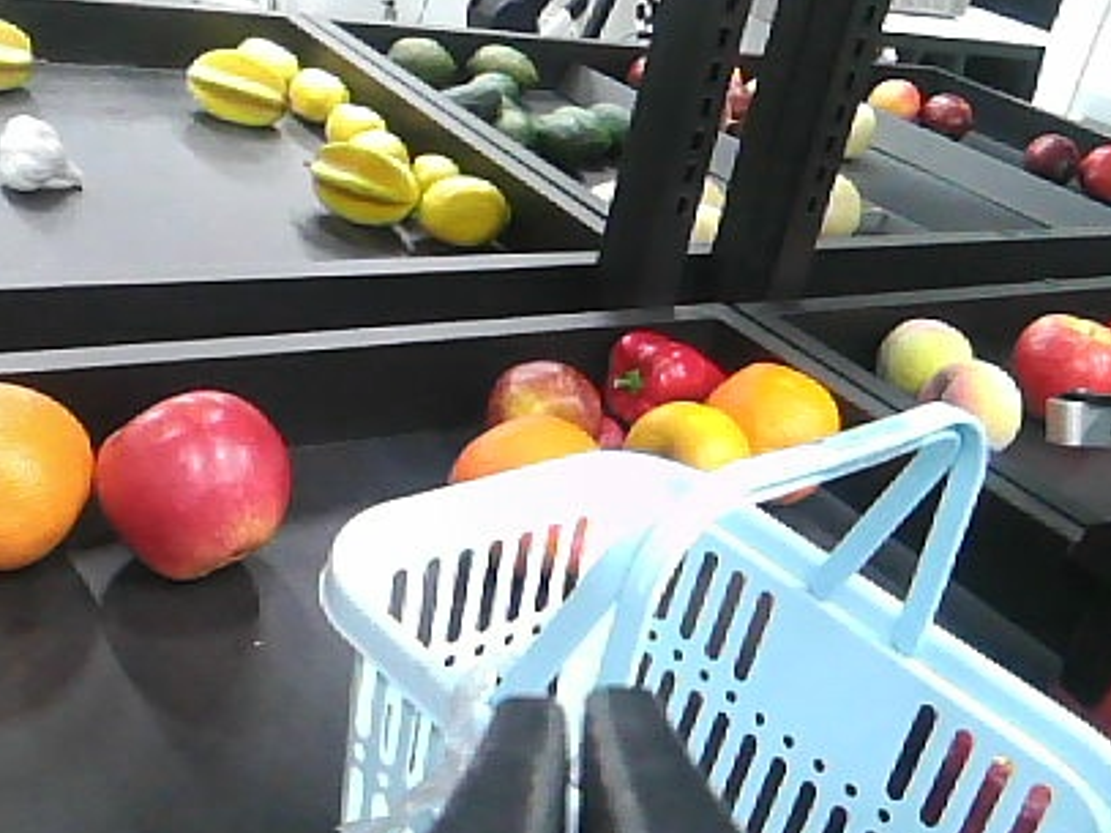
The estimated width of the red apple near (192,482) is 9 centimetres.
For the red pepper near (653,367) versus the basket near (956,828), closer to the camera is the basket.
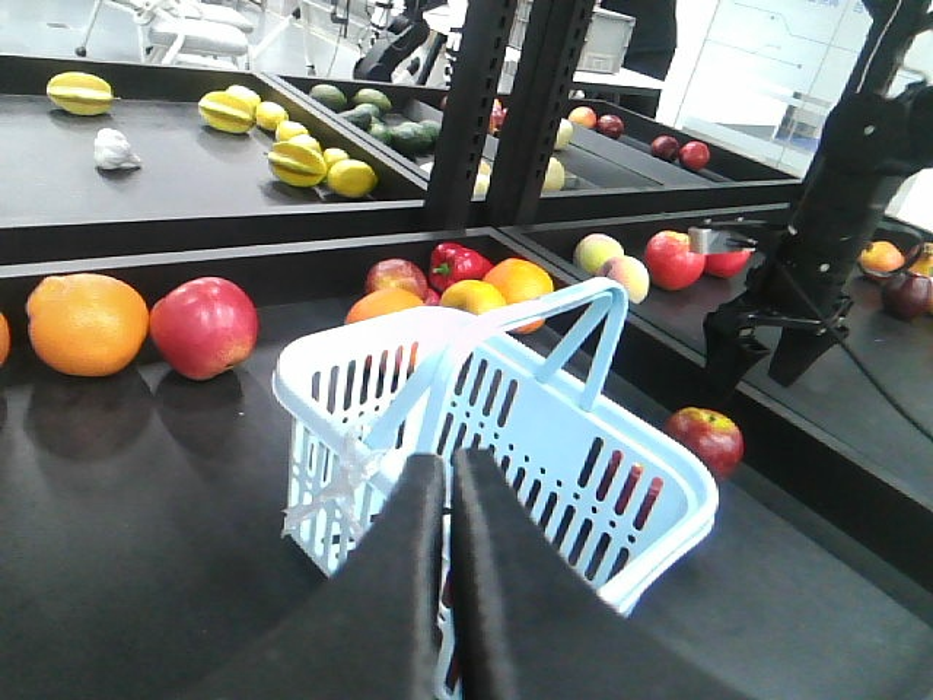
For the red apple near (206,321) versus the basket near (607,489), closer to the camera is the basket.
